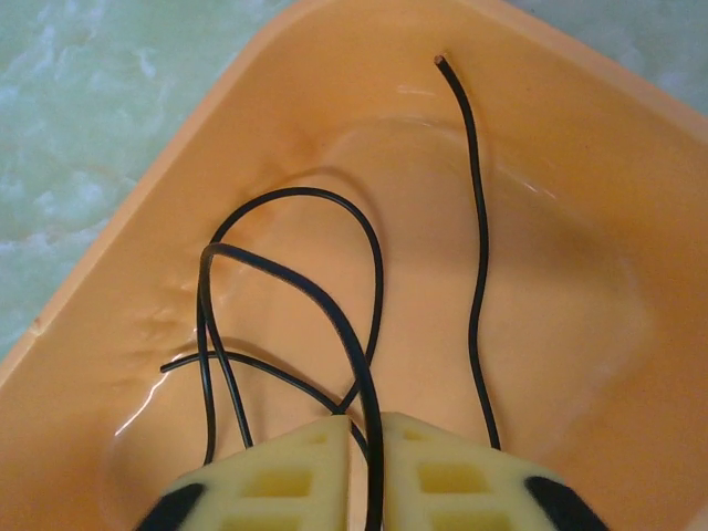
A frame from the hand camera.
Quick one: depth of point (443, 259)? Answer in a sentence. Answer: The z-distance from the camera to point (443, 259) is 17 cm.
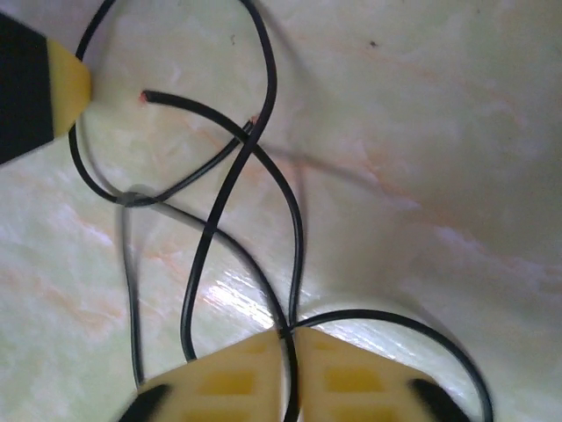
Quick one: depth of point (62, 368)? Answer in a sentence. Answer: The z-distance from the camera to point (62, 368) is 18 cm.
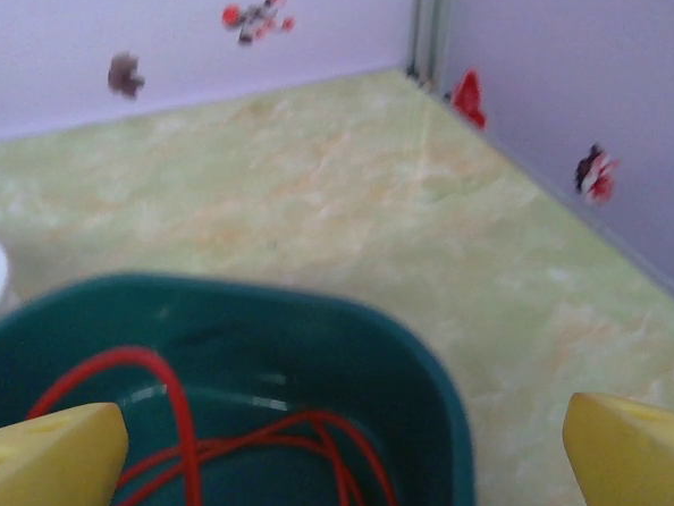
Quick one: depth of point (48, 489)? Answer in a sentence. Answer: The z-distance from the camera to point (48, 489) is 7 cm.
